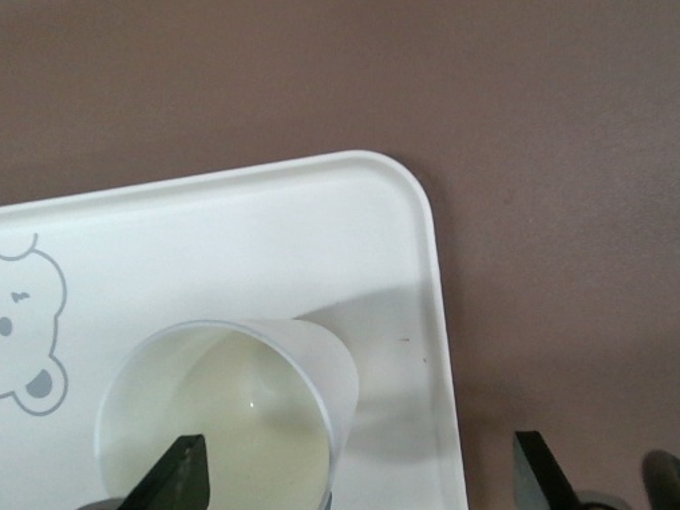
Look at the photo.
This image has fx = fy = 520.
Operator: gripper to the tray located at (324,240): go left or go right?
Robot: left
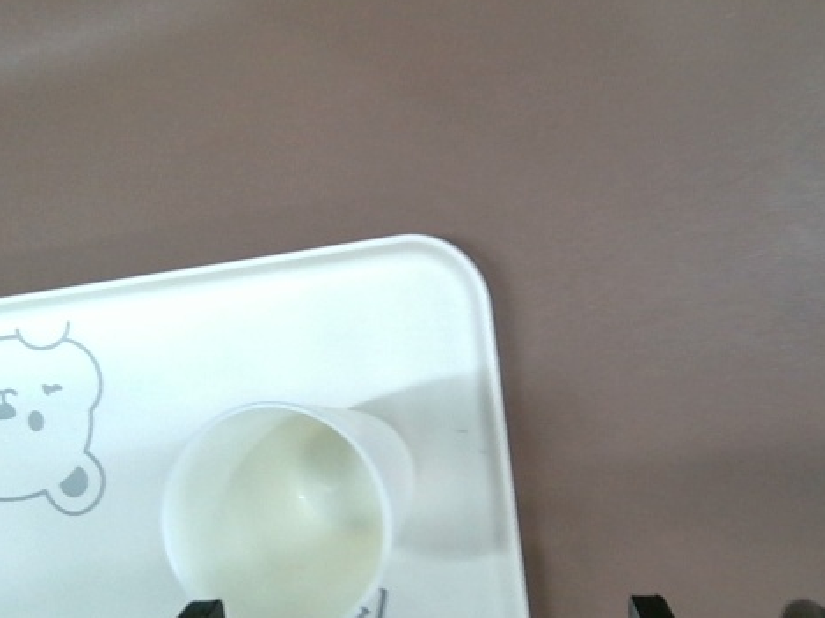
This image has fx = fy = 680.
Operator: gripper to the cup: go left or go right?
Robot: left
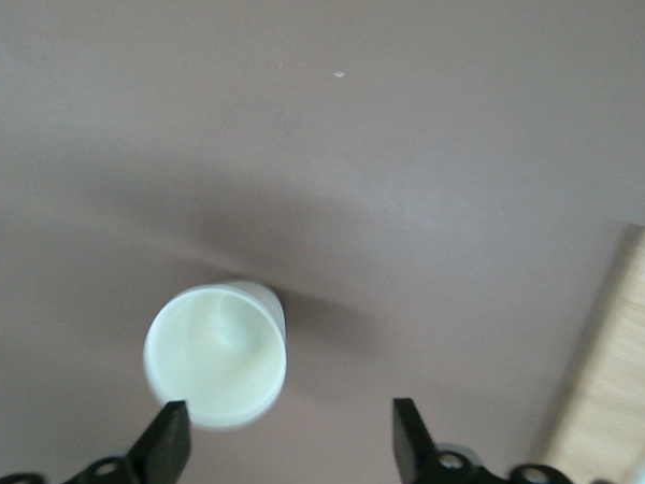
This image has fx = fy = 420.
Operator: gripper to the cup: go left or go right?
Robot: left
